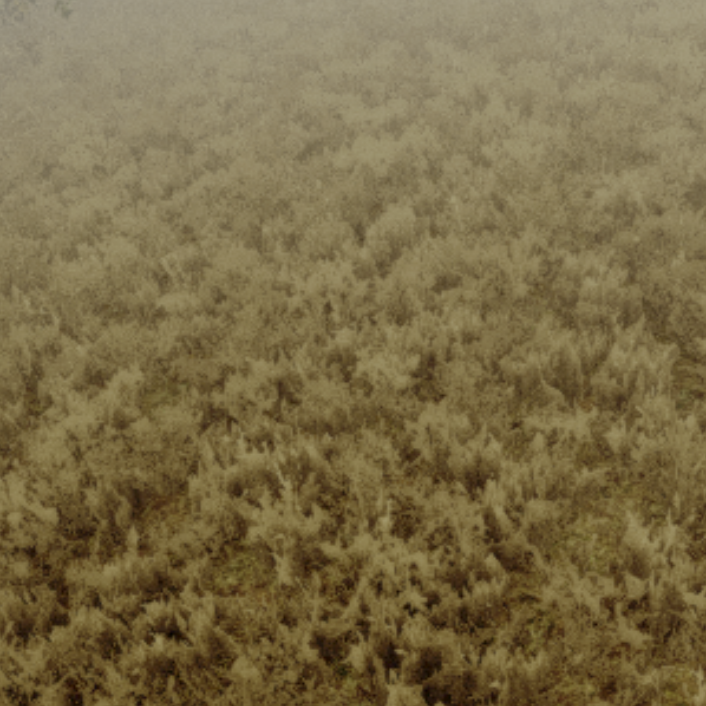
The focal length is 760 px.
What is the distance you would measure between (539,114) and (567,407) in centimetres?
439

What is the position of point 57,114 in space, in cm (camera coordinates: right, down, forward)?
(-483, -388, 1178)

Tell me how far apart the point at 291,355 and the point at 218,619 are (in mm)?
1975

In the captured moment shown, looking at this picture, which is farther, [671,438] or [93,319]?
[93,319]

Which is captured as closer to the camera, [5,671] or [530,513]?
[5,671]

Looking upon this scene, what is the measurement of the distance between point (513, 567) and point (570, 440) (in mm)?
853

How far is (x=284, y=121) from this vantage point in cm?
1001

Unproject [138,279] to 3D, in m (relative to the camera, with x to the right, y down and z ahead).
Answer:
(-2.04, -0.69, 6.89)

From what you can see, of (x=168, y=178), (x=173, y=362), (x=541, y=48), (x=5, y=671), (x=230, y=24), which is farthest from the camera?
(x=230, y=24)

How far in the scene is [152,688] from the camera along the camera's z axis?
3683 millimetres

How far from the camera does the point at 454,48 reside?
12218 mm

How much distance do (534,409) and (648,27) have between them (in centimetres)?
720

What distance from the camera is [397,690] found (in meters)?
3.40

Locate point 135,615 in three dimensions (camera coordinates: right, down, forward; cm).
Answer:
(-123, 147, 409)

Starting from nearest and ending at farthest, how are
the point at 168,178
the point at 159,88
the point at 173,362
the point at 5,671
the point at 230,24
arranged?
the point at 5,671
the point at 173,362
the point at 168,178
the point at 159,88
the point at 230,24

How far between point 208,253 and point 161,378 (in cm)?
190

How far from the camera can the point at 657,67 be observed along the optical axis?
8.72m

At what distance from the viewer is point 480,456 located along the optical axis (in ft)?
15.4

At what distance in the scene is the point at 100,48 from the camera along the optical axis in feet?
49.7

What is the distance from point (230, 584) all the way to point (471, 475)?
157 cm

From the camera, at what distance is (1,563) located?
409cm

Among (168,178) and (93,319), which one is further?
(168,178)

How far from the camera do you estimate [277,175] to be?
7.82m
